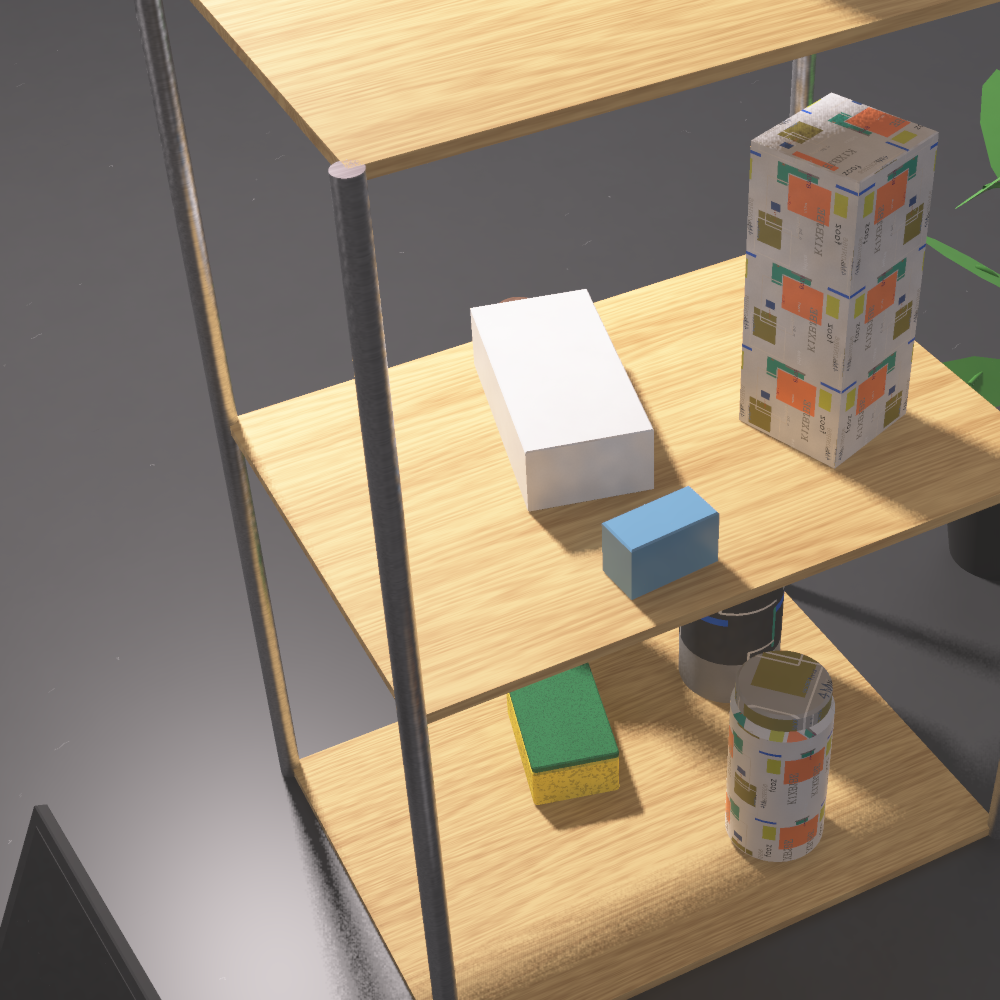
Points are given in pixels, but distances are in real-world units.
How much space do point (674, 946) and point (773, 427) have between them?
1.168 ft

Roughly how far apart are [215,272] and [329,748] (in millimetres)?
691

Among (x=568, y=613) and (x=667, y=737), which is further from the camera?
(x=667, y=737)

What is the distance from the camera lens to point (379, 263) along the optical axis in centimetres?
185.2

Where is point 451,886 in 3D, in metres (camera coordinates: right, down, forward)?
(-0.033, 0.263, 1.227)

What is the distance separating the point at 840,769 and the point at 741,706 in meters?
0.173

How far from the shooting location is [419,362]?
3.789ft

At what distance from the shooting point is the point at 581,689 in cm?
130.6

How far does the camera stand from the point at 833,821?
4.112 ft

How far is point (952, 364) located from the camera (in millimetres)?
1258

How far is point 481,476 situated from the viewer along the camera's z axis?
1063 millimetres

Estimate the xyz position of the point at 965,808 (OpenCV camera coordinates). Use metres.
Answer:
(0.325, 0.215, 1.256)

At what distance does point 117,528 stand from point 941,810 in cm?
72.6

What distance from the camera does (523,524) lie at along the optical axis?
102.7 cm

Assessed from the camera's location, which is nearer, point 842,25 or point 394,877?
point 842,25

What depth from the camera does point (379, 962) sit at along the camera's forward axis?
119.1 cm

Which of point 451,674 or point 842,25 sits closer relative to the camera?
point 842,25
